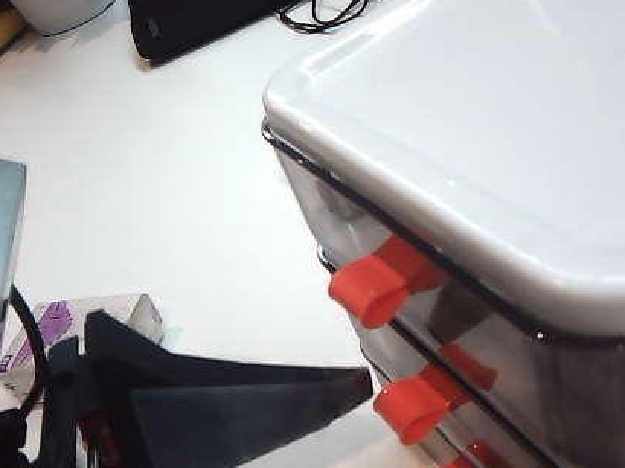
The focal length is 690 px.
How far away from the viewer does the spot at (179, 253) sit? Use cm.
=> The spot at (179, 253) sits about 43.2 centimetres away.
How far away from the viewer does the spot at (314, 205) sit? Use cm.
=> The spot at (314, 205) sits about 20.1 centimetres away.
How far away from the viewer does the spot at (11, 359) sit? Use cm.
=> The spot at (11, 359) sits about 35.1 centimetres away.
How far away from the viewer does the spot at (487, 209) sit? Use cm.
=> The spot at (487, 209) sits about 13.2 centimetres away.
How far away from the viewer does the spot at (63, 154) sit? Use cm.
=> The spot at (63, 154) sits about 60.0 centimetres away.
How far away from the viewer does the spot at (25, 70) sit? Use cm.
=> The spot at (25, 70) sits about 80.6 centimetres away.
